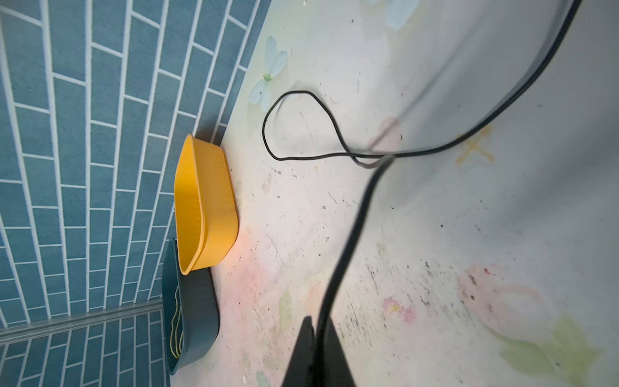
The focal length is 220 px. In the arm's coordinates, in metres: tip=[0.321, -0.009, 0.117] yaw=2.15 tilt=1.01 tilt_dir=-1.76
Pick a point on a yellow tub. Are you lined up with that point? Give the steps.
Yellow tub: pixel (207, 219)
Going straight down, the gripper lands at: (417, 290)
Offset right in the picture ≈ -0.294 m
Offset up in the picture ≈ 0.066 m
Picture right, in the arm's axes = (cos(yaw), sin(yaw)) = (cos(2.15), sin(2.15)) = (-0.547, 0.837)
Picture up, in the arm's axes = (-sin(yaw), cos(yaw)) = (-0.837, -0.547)
Move = offset right × picture right + offset up × picture up = -0.294 × (-0.547, 0.837) + 0.066 × (-0.837, -0.547) = (0.106, -0.282) m
Goal = tip + move = (0.321, -0.009) + (0.106, -0.282) = (0.427, -0.291) m
Length of the move = √(0.106² + (-0.282)²) = 0.301 m
Lined up (within 0.02 m)? 0.301 ≥ 0.02, so no
